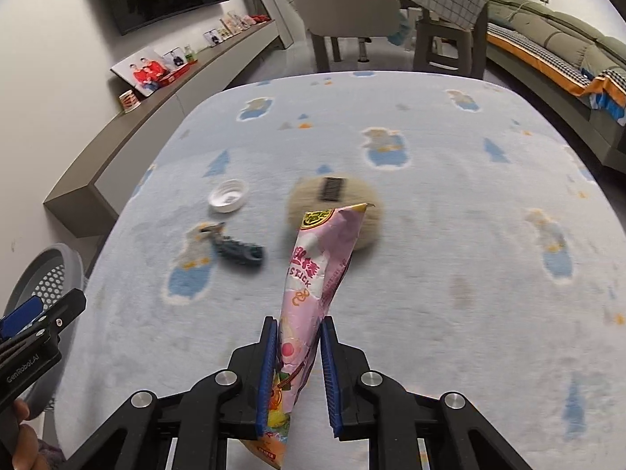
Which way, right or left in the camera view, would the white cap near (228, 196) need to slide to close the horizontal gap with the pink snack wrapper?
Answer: right
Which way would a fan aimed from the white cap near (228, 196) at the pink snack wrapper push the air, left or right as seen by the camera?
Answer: right
